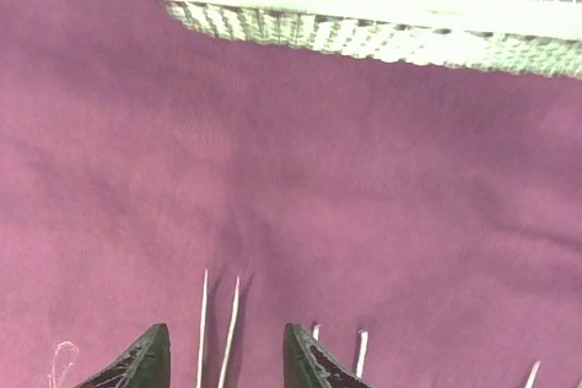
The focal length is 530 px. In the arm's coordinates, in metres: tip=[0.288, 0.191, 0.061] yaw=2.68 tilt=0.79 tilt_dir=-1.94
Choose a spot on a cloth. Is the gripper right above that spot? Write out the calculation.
Cloth: pixel (502, 217)
Spot straight below the gripper: (239, 308)
Offset right in the image: about 0.090 m
Offset up in the image: about 0.033 m
Image right, in the arm's axes = (cos(yaw), sin(yaw)) = (cos(2.68), sin(2.68)) = (-0.895, 0.445)
Image up, in the arm's axes = (-sin(yaw), cos(yaw)) = (-0.445, -0.895)
Move = offset right * image right + offset up * image up = 0.090 * (-0.895, 0.445) + 0.033 * (-0.445, -0.895) = (-0.095, 0.011) m
Target = tip + move = (0.288, 0.191) + (-0.095, 0.011) = (0.193, 0.202) m
Distance to move = sqrt((-0.095)^2 + 0.011^2) = 0.096 m
Lined up (within 0.02 m)? 0.096 >= 0.02, so no
